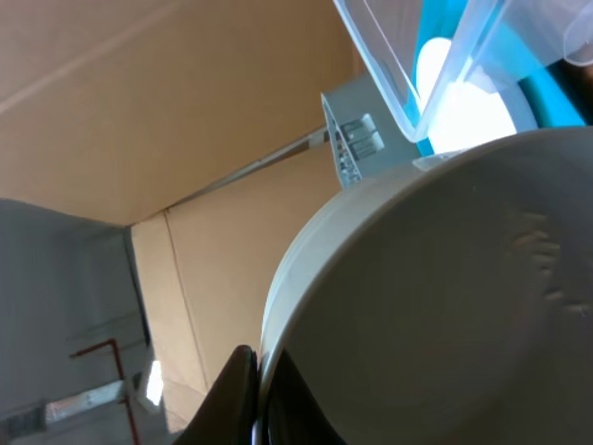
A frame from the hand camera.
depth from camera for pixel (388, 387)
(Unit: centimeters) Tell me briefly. From the lens, pixel (388, 387) is about 14.6 cm away.
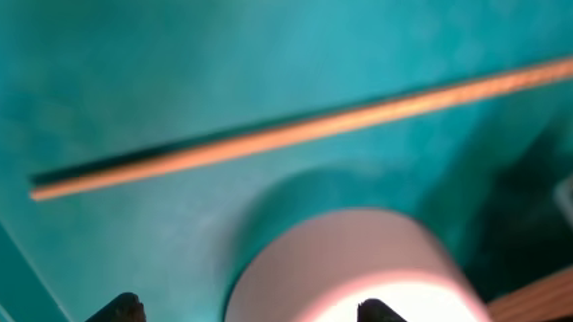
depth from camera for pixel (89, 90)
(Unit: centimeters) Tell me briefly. From the lens, pixel (89, 90) is about 15.1 cm away.
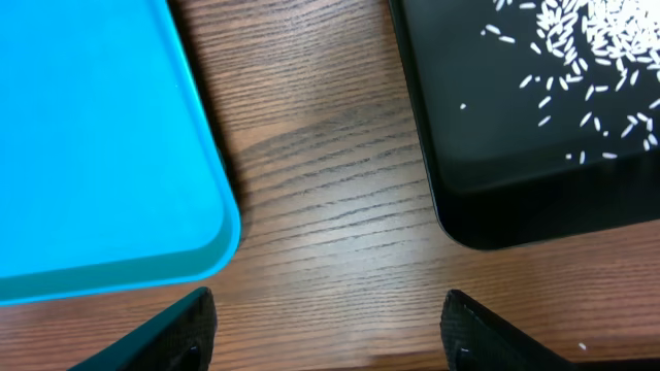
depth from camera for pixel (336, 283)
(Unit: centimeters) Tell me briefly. From the lens, pixel (336, 283) is about 22.3 cm away.
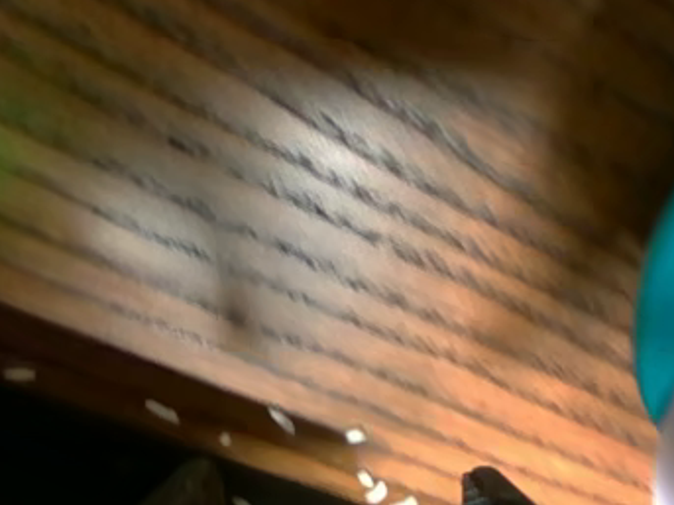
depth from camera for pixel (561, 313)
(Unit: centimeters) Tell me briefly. From the lens, pixel (561, 313) is about 9.4 cm away.
